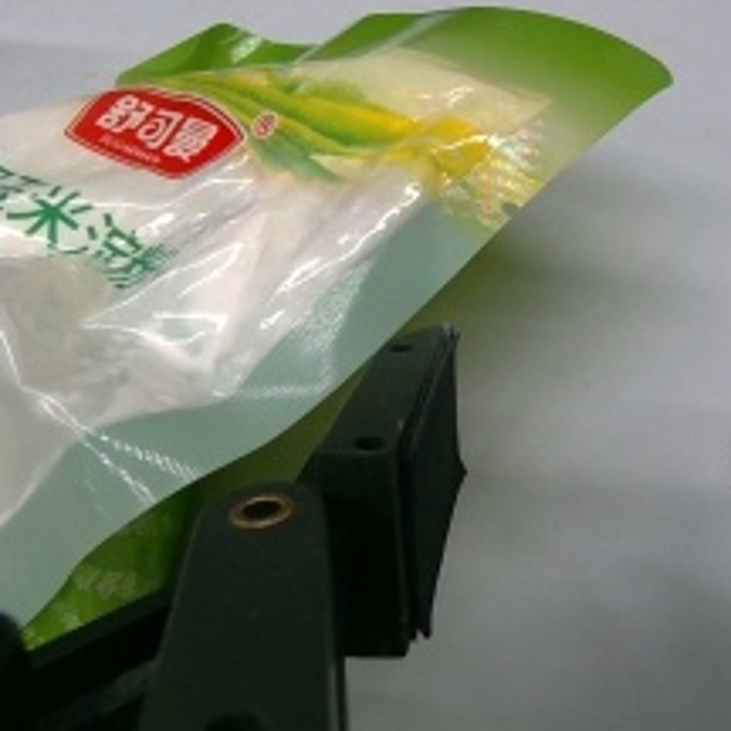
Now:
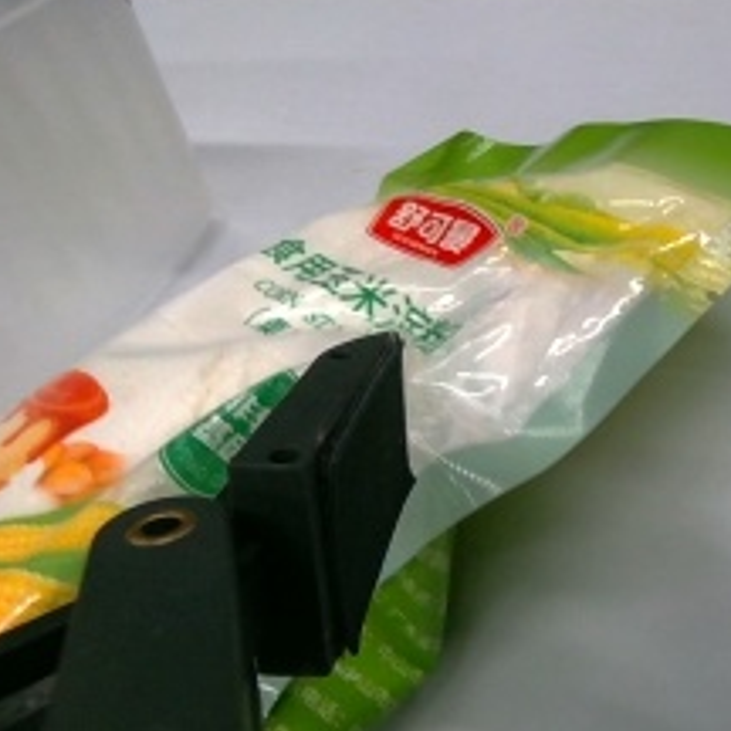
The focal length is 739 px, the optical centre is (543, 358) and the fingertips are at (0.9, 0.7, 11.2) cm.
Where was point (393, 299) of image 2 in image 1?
[86, 218]
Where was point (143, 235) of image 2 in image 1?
out of view
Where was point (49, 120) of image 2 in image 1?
out of view
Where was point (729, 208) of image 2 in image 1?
[533, 101]
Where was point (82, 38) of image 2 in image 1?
out of view
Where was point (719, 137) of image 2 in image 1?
[529, 25]
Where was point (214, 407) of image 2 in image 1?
out of view
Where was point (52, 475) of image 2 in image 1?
out of view
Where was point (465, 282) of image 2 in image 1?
[190, 197]
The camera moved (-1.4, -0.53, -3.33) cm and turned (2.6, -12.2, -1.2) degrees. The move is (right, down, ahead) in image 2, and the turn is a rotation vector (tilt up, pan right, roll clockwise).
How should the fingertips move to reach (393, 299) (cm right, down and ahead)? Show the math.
Match in image 1: (86, 218)
Lens distortion: small
Without the rotation = (86, 218) rotated by (-2.6, 12.2, 1.2) degrees = (285, 257)
Shift in x = 285 - 393 = -108 px
Pixels from centre = 285 - 543 = -258 px
Depth = (focal length · move right - pixels from centre · move ahead) / shift = (739 · (-1.4) - (-258) · (-3.33)) / (-108) = (-1034.6 - 859.14) / (-108) = -1893.74 / (-108) = 17.5 cm
Right of the camera = (x - centre x) · depth / focal length = (393 - 543) · 17.5 / 739 = -3.6 cm
Down from the camera = (y - centre y) · depth / focal length = (299 - 358) · 17.5 / 739 = -1.4 cm
From the fingertips = (right, down, depth) - fingertips = (-3.6, -1.4, 17.5) - (0.9, 0.7, 11.2) = (-4.5, -2.1, 6.3) cm
Between the fingers? no
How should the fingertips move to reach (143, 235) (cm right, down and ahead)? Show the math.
Match in image 1: out of view, so can't triangulate
Depth by eye ≈ 23.0 cm
Right of the camera = (x - centre x) · depth / focal length = (143 - 543) · 23.0 / 739 = -12.4 cm
Down from the camera = (y - centre y) · depth / focal length = (235 - 358) · 23.0 / 739 = -3.8 cm
From the fingertips = (right, down, depth) - fingertips = (-12.4, -3.8, 23.0) - (0.9, 0.7, 11.2) = (-13.3, -4.5, 11.8) cm
Between the fingers? no
